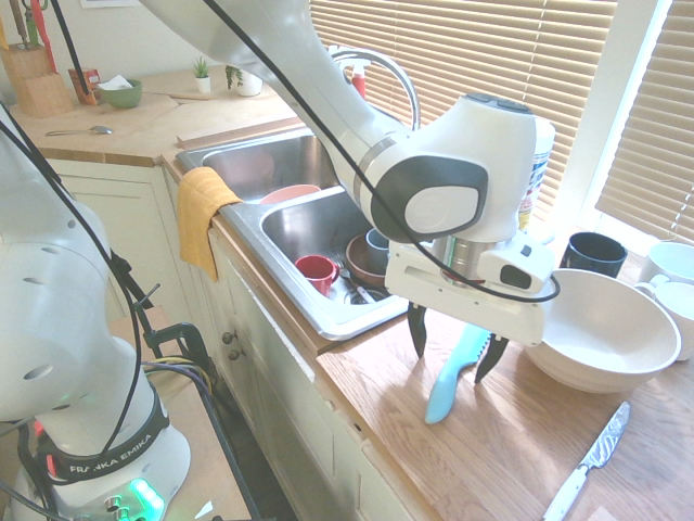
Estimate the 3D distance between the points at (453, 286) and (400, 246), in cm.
7.8
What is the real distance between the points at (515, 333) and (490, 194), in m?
0.171
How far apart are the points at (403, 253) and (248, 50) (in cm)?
29.6
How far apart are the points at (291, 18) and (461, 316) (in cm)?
36.3
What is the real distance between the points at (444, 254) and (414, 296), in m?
0.097
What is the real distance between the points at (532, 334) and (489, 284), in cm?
7.3
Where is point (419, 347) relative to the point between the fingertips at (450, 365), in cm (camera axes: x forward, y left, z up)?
0.4, 4.2, 2.3
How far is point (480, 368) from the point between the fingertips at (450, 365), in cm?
5.1
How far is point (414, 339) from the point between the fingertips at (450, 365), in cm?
6.0
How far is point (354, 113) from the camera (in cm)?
44.3
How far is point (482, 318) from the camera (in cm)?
49.7
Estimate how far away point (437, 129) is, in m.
0.382
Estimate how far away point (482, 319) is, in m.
0.498
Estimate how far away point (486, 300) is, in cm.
48.5
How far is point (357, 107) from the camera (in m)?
0.443
